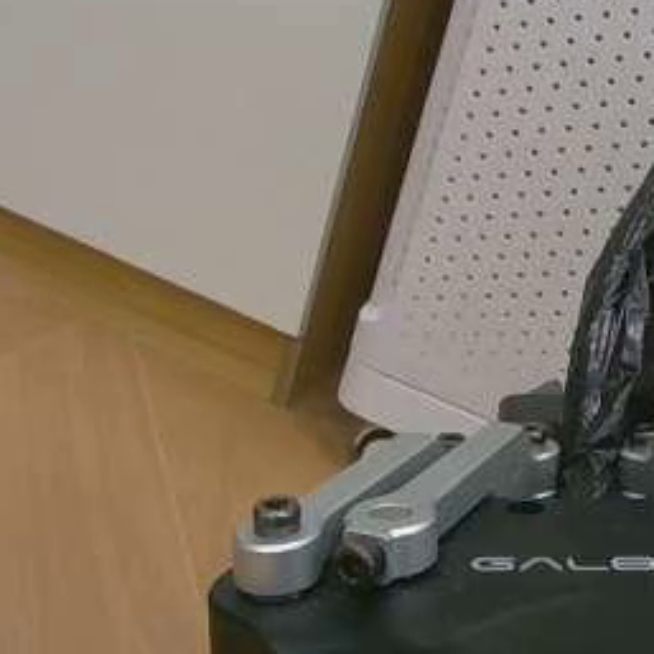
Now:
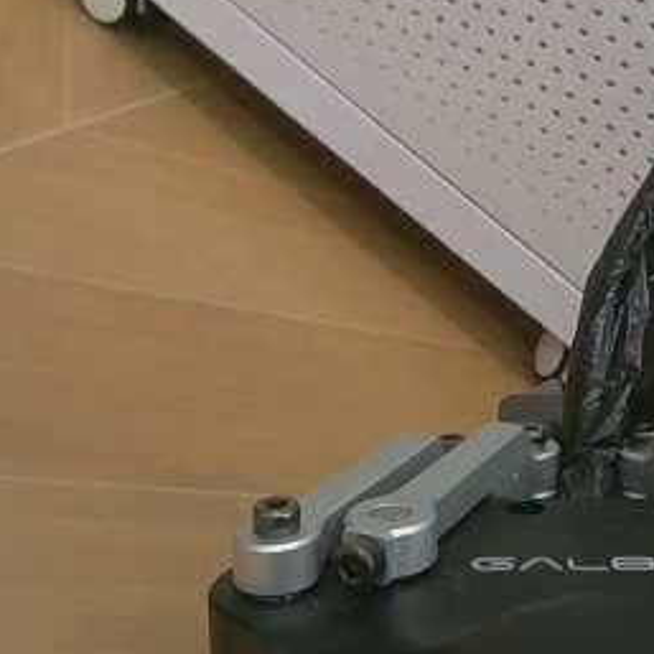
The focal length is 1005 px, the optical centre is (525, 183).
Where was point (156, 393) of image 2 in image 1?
out of view
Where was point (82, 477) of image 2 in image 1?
out of view
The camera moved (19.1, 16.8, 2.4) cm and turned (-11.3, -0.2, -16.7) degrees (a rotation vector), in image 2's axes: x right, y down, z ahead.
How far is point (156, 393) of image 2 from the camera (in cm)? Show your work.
Match in image 1: out of view, so can't triangulate
Depth by eye ≈ 56.5 cm
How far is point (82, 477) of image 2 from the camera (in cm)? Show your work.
Match in image 1: out of view, so can't triangulate
Depth by eye ≈ 50.1 cm
